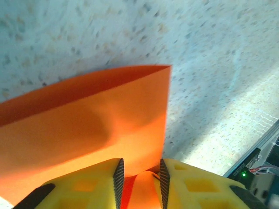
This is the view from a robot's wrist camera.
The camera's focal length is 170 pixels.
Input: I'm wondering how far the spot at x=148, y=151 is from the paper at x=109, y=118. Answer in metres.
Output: approx 0.056 metres
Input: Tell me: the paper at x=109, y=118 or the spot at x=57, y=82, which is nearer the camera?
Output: The spot at x=57, y=82 sits closer.
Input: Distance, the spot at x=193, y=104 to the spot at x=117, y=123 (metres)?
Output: Roughly 0.084 metres in a straight line.
